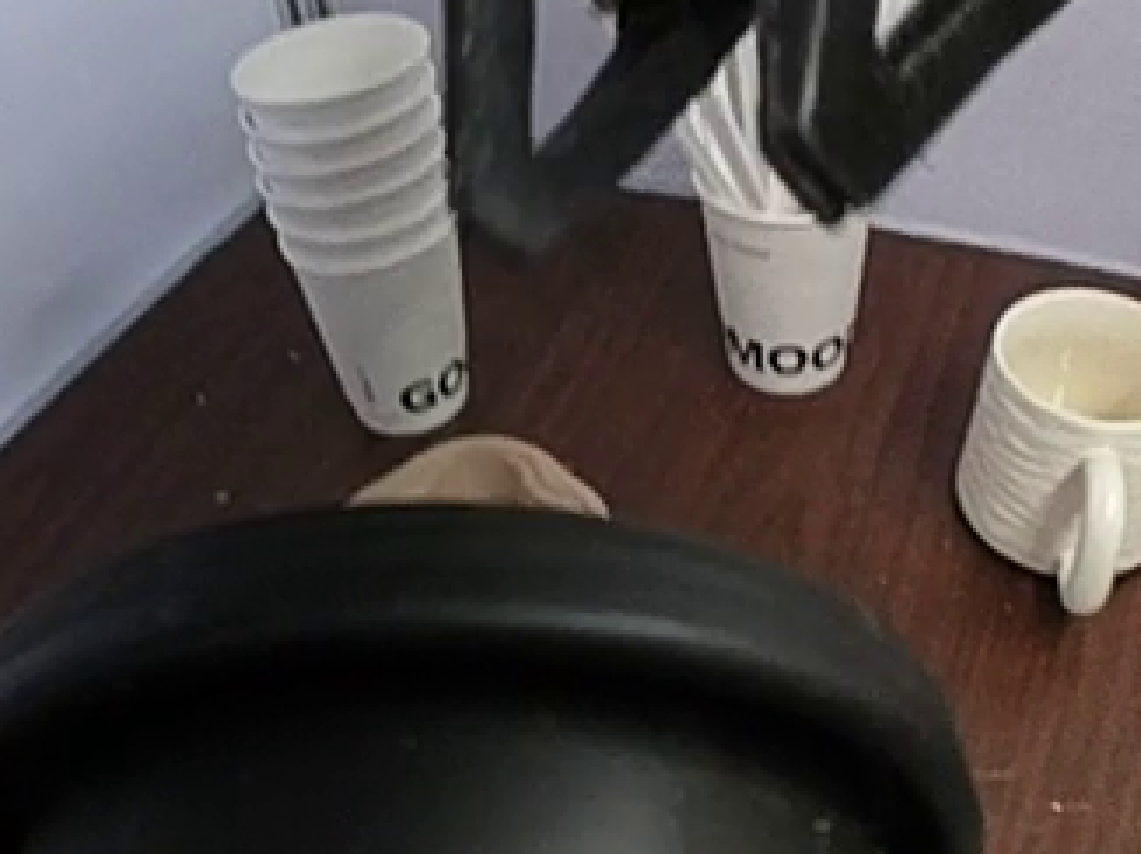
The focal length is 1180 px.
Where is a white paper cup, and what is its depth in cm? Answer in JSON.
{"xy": [782, 267], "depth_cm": 51.3}
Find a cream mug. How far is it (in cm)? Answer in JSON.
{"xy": [1079, 442], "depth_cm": 40.2}
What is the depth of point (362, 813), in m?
0.06
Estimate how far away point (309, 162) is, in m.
0.49
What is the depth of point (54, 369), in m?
0.73
